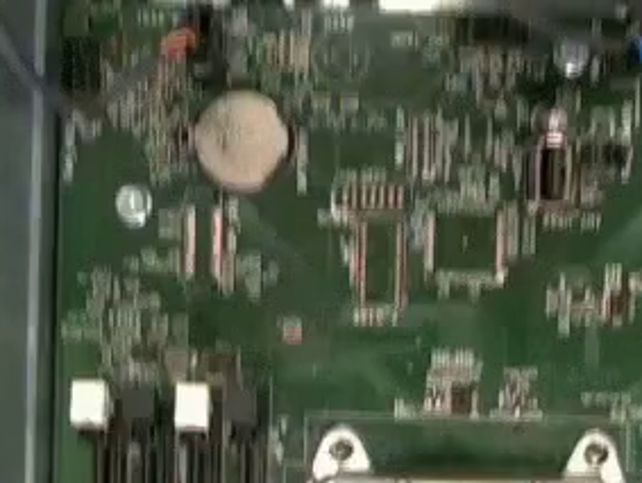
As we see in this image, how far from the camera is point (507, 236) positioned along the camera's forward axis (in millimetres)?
196

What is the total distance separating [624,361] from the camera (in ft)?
0.638

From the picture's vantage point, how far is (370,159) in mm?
197

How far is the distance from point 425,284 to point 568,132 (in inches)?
1.81

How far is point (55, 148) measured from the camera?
201 millimetres

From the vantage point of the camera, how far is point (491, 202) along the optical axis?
196mm

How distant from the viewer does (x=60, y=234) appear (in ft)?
0.663

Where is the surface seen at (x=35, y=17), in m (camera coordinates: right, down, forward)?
(-0.058, -0.046, 0.191)

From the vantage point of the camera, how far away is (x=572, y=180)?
0.634 feet

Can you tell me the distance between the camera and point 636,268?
7.63 inches

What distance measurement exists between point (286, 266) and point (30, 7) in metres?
0.075

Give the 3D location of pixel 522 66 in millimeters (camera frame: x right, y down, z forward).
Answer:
(45, -39, 194)

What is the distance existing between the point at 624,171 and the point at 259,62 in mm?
84

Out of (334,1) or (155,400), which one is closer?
(155,400)

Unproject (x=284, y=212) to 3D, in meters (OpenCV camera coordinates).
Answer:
(-0.007, -0.006, 0.199)

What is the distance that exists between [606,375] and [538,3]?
87 mm

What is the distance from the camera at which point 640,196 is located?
0.193 metres

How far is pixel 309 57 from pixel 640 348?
0.097 meters

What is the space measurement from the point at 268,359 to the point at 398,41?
0.247 feet
